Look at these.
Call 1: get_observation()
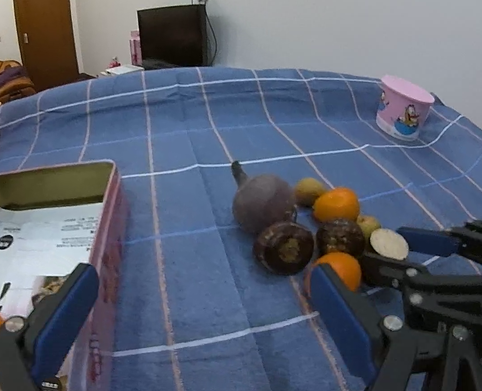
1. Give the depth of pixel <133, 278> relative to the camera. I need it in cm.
17.5
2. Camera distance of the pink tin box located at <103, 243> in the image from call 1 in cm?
15.0
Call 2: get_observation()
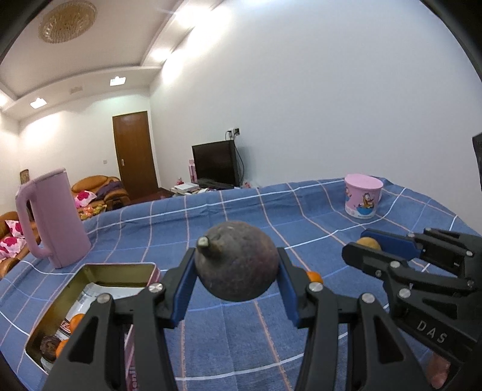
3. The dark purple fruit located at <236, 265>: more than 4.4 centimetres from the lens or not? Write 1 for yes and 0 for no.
1
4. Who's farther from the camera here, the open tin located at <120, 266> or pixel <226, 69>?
pixel <226, 69>
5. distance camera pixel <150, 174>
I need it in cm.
408.1
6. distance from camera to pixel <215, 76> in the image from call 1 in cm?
40.4
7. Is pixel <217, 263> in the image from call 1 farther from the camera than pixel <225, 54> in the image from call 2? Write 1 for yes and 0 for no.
0
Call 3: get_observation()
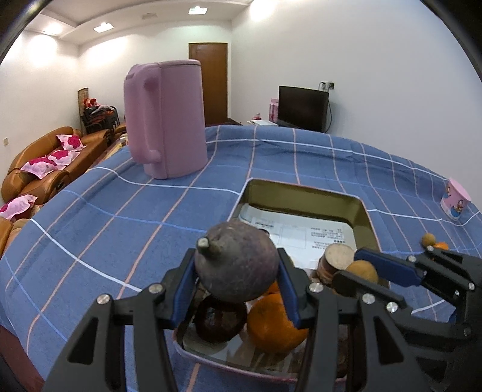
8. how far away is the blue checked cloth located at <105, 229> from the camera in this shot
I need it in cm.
20.5
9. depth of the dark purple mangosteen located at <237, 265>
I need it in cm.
8.5
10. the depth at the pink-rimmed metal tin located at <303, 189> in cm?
21.4
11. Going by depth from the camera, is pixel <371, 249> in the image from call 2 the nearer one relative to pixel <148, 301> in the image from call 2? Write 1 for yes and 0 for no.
0
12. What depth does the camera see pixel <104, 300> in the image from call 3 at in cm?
6.0
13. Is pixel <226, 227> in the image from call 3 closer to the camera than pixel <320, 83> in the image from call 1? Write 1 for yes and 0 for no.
1
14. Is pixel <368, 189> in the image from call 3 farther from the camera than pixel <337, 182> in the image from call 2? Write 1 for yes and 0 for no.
0
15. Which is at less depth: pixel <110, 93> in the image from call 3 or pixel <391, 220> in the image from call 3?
pixel <391, 220> in the image from call 3
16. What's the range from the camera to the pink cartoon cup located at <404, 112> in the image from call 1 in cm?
37.4
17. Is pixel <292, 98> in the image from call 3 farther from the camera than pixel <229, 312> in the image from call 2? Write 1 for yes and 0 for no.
1
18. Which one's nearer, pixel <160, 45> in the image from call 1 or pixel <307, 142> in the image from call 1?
pixel <307, 142> in the image from call 1
